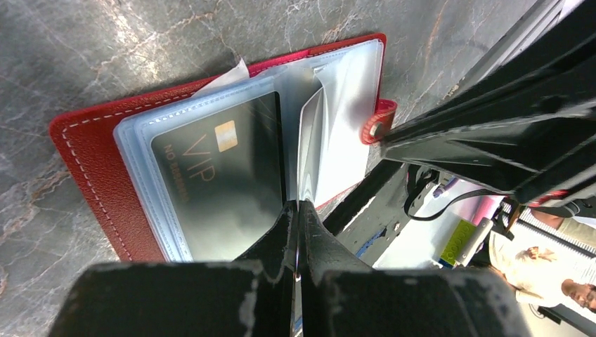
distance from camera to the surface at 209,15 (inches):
4
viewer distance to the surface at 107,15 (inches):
3
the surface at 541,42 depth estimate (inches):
6
